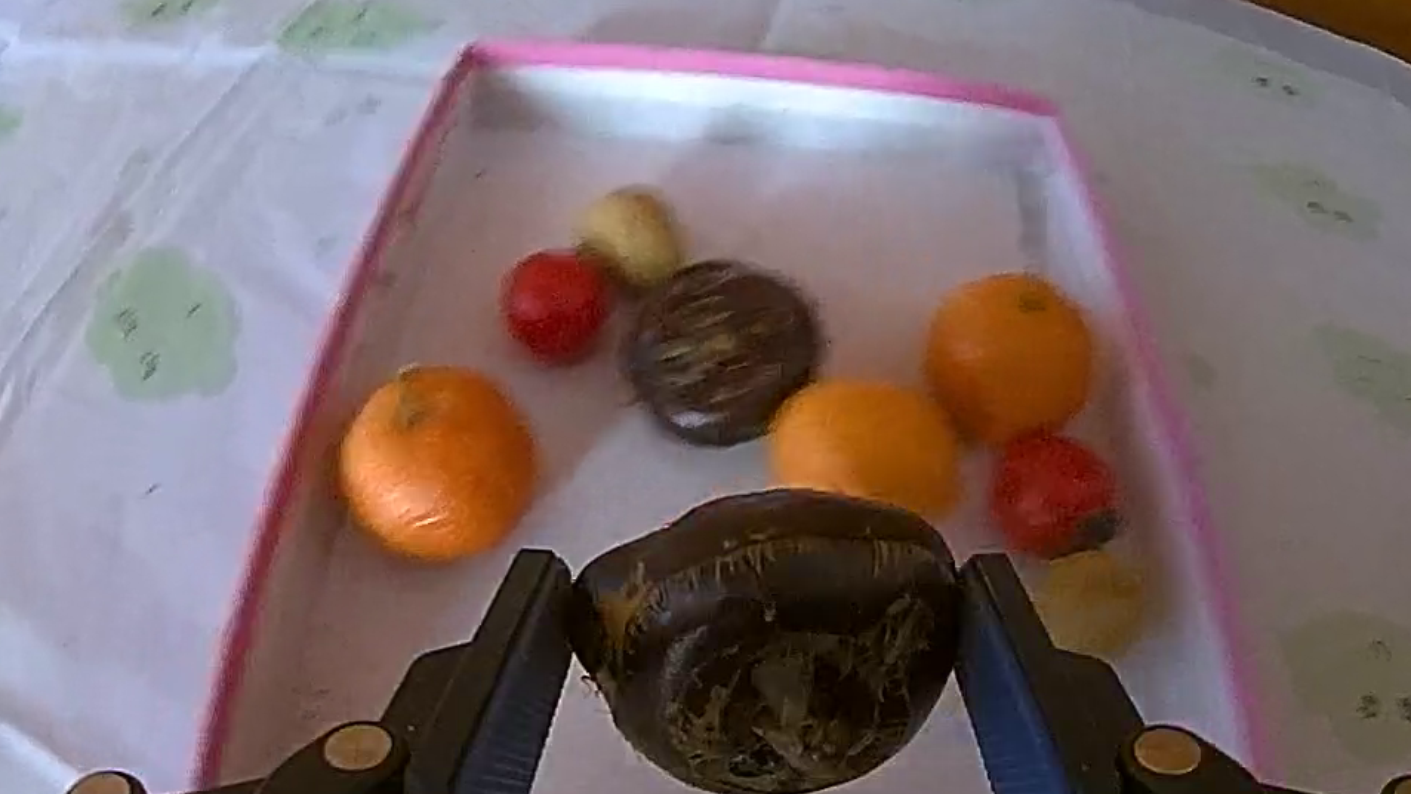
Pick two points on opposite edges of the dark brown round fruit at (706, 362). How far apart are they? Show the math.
True size ≈ 4.2 cm
Endpoints: (657, 418), (781, 278)
Size in pixels = sqrt((781 - 657)^2 + (418 - 278)^2) = 187 px
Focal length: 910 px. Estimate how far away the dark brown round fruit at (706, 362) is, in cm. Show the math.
Distance from the camera = focal length * true size / size in pixels = 910 * 4.2 / 187 = 20.4 cm
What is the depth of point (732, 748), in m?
0.10
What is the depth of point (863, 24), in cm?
35.0
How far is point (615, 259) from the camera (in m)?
0.22
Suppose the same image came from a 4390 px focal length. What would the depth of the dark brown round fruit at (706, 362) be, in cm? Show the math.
Distance from the camera = focal length * true size / size in pixels = 4390 * 4.2 / 187 = 98.6 cm
